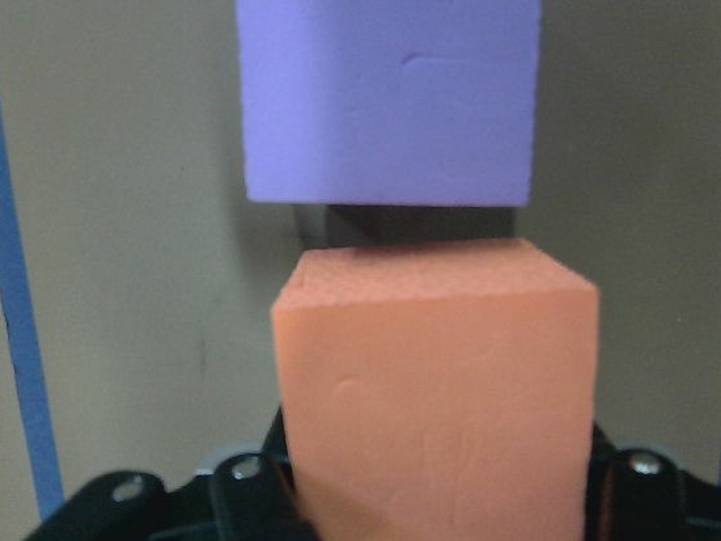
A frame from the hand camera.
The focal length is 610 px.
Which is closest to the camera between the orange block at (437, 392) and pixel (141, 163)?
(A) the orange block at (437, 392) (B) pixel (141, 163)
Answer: (A)
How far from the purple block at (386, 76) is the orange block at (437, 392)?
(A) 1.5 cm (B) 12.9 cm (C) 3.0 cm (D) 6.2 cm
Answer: (D)
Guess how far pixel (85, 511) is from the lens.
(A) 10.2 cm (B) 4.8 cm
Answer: (A)
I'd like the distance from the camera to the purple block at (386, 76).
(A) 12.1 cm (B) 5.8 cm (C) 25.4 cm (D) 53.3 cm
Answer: (A)
